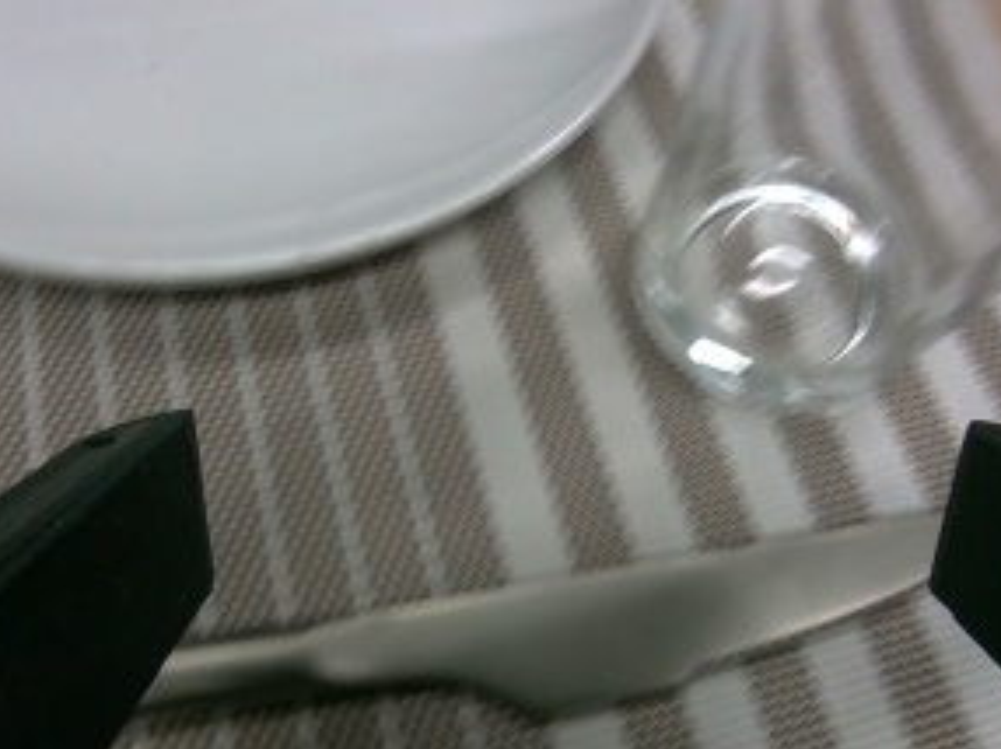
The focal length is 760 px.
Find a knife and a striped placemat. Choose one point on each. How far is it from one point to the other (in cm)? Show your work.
Knife: at (565, 645), depth ~ 12.4 cm
Striped placemat: at (460, 442), depth ~ 14.1 cm
Difference in the image plane ~ 3.7 cm
Depth difference = 14.1 - 12.4 = 1.7 cm
Distance = sqrt(difference in the image plane**2 + depth difference**2) = sqrt(3.7**2 + 1.7**2) = 4.1 cm
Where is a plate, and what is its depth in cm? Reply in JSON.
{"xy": [162, 145], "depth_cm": 15.7}
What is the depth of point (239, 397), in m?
0.14
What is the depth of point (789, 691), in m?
0.13
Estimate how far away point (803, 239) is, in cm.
16.3
